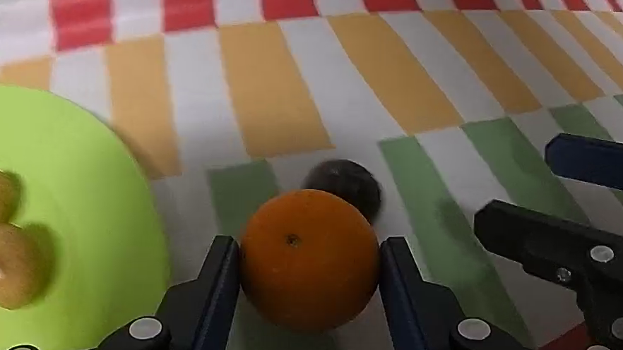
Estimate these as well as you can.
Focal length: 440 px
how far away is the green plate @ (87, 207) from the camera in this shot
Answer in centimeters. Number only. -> 14.4
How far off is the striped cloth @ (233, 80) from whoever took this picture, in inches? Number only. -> 8.7
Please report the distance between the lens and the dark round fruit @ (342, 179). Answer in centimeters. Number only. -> 15.3
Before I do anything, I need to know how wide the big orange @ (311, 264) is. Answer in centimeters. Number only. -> 3.5
